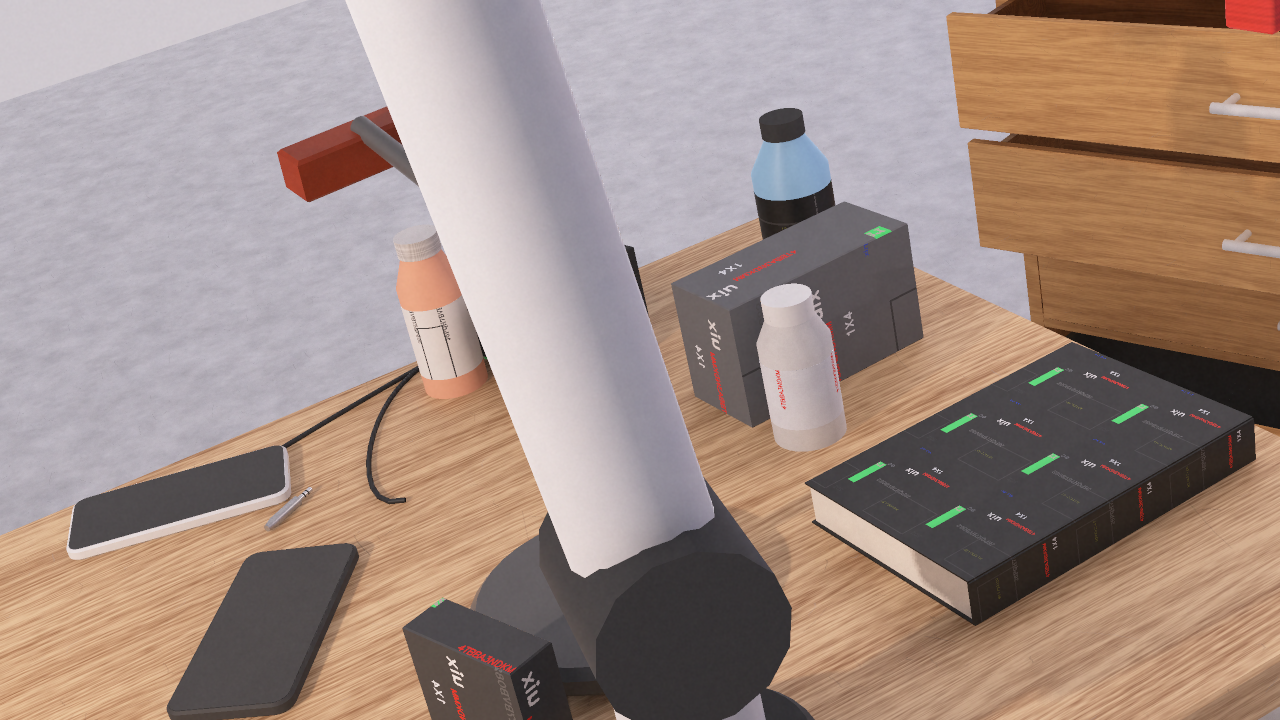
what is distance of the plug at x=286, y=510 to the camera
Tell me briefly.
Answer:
Looks like 44 in.
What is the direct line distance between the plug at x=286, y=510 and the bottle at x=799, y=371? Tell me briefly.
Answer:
About 13 in apart.
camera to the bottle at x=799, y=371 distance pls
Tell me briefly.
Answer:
41 in from the camera.
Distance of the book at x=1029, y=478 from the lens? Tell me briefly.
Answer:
About 37 in from the camera.
